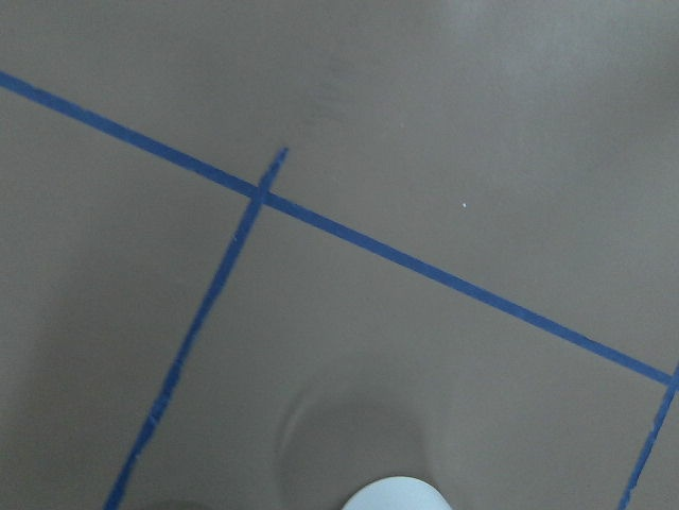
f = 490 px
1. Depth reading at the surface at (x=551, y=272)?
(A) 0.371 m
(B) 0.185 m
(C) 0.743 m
A
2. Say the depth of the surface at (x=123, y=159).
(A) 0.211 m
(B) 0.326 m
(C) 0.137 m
B
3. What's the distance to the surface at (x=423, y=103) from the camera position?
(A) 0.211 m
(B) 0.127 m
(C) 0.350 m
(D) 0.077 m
C
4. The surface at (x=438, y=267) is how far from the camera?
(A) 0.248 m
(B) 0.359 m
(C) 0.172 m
B
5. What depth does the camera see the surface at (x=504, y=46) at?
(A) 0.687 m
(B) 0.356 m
B
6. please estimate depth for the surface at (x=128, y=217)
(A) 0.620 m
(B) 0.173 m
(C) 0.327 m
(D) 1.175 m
C
